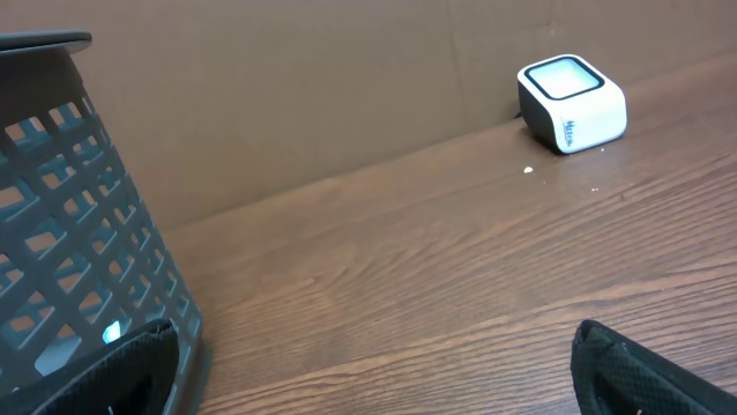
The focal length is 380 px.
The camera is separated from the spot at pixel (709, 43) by 57 cm.
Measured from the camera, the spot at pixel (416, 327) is 31 cm away.
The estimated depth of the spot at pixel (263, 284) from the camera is 42 cm.
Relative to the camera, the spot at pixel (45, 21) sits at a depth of 51 cm.
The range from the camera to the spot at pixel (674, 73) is 57 cm.
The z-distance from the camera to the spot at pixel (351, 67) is 56 cm.
